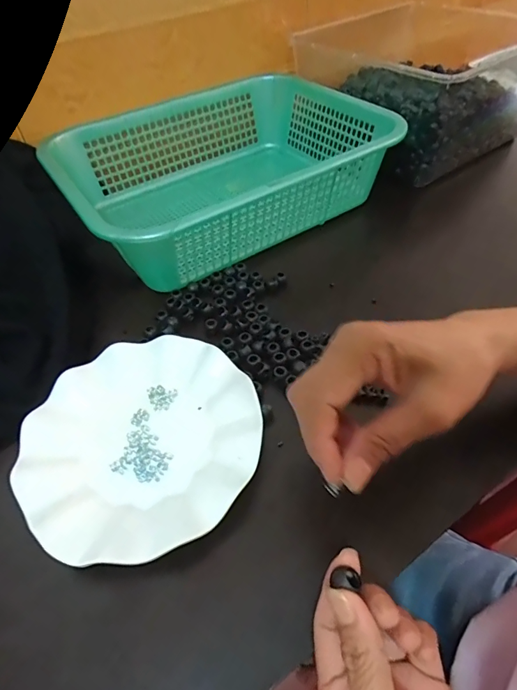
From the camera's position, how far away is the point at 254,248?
0.474m

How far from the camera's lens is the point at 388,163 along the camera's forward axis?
547mm

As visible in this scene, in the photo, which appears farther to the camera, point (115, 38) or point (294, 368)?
point (115, 38)

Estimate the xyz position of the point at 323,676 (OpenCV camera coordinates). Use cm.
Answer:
(3.4, 17.5, 21.3)

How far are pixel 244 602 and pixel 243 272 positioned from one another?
0.314 metres

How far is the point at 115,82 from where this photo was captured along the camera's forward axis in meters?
0.518

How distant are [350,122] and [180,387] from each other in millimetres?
422

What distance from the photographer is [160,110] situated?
55.8 cm

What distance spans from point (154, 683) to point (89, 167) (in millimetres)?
557

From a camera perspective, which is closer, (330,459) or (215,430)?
(330,459)

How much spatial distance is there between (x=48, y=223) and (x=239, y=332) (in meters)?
0.229

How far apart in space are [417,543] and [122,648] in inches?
8.23

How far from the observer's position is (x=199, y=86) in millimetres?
579

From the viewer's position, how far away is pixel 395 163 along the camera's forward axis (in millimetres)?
545

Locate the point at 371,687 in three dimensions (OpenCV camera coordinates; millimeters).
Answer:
(50, 152, 178)

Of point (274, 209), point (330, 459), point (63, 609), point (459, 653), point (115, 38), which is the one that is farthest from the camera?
point (115, 38)

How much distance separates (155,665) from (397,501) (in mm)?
194

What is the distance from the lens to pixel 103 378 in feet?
1.177

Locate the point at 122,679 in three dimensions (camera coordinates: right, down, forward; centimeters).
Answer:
(-8.3, 20.3, 24.5)

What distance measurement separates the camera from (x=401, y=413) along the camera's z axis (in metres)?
0.211

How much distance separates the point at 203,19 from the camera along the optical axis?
0.521 metres

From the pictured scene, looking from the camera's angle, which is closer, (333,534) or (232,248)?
(333,534)

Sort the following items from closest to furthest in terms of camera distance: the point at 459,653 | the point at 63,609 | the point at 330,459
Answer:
1. the point at 330,459
2. the point at 63,609
3. the point at 459,653
